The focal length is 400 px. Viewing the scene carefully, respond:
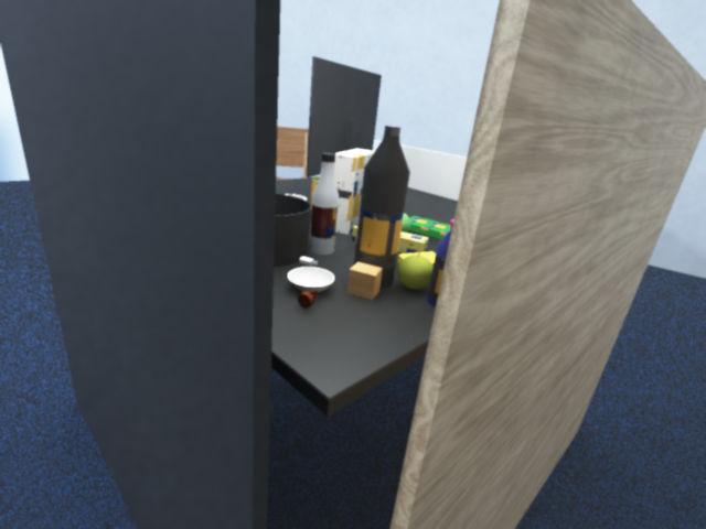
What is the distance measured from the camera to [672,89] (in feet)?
2.038

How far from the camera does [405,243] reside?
3.297ft

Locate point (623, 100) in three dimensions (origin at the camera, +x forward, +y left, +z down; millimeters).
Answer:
(454, -310, -187)

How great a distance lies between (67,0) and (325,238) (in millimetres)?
591

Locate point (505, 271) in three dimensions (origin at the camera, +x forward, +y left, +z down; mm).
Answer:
(371, -143, 7)

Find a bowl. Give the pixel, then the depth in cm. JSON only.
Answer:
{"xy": [310, 279], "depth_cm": 80.1}

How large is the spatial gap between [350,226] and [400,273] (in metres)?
0.338

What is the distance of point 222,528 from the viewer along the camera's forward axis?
0.538 meters

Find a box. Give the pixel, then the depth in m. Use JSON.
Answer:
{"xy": [429, 227], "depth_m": 1.176}

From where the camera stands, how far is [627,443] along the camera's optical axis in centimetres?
150.6

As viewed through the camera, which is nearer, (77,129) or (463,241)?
(463,241)

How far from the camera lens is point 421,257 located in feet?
2.633

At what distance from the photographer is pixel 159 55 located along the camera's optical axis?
0.374 m

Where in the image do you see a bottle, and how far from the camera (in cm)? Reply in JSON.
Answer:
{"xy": [383, 206], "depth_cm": 73.9}

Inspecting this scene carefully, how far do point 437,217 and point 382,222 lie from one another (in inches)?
26.55

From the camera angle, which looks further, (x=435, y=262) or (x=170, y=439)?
(x=435, y=262)

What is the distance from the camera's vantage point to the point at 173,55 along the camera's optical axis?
13.92 inches

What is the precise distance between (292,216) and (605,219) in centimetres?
55.6

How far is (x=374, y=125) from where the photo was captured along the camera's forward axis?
5.546ft

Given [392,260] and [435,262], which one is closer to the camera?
[435,262]
